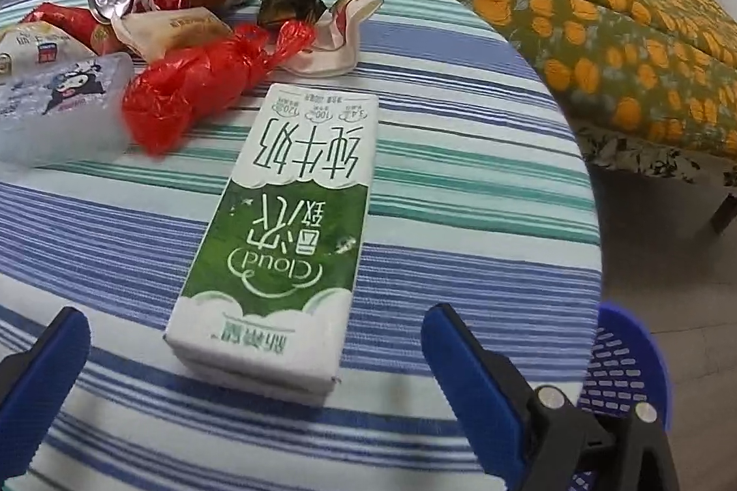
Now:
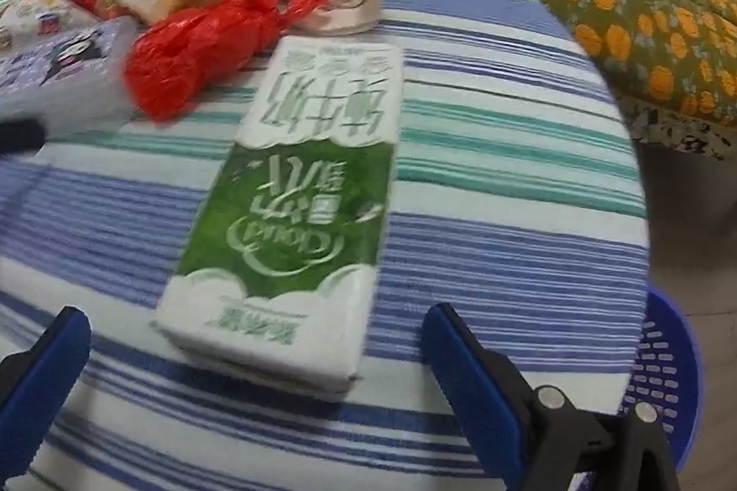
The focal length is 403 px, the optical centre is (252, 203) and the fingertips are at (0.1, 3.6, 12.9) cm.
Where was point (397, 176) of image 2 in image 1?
[370, 212]
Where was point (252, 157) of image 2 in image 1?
[246, 195]
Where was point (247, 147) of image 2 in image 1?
[241, 185]
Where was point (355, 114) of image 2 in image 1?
[334, 159]
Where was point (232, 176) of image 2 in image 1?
[230, 211]
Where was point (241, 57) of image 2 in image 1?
[231, 97]
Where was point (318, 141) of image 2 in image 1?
[303, 183]
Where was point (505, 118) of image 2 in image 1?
[469, 157]
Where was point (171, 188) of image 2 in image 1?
[166, 218]
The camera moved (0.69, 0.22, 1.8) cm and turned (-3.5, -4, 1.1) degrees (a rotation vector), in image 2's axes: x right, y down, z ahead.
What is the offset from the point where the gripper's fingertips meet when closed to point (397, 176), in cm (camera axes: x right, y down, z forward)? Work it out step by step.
Same point in image 1: (370, 212)
Lens distortion: small
Corrected for the turn = (370, 212) rotated by (3.5, 4, -1.1) degrees = (401, 185)
Parallax in y = 185 - 176 = 9 px, too small to triangulate
Estimated depth ≈ 14.8 cm
Right of the camera ≈ 5.6 cm
Down from the camera ≈ -1.0 cm
Offset = (right, down, depth) - fingertips = (5.6, -1.0, 14.8) - (0.1, 3.6, 12.9) = (5.5, -4.6, 1.9) cm
If I closed now, would that point be between the fingertips? no
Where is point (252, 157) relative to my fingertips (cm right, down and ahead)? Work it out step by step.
Same point in image 1: (246, 195)
Lens distortion: small
Corrected for the turn = (246, 195) rotated by (3.5, 4, -1.1) degrees = (274, 170)
Parallax in x = 274 - 252 = 22 px
Pixels from centre = 274 - 252 = 22 px
Depth = (focal length · move right - pixels from centre · move ahead) / parallax = (403 · 0.69 - 22 · 1.8) / 22 = (278.07 - 39.6) / 22 = 238.47 / 22 = 10.8 cm
Right of the camera = (x - centre x) · depth / focal length = (252 - 252) · 10.8 / 403 = 0.0 cm
Down from the camera = (y - centre y) · depth / focal length = (157 - 203) · 10.8 / 403 = -1.2 cm
Offset = (right, down, depth) - fingertips = (0.0, -1.2, 10.8) - (0.1, 3.6, 12.9) = (-0.1, -4.8, -2.1) cm
If I closed now, would that point be between the fingertips? no
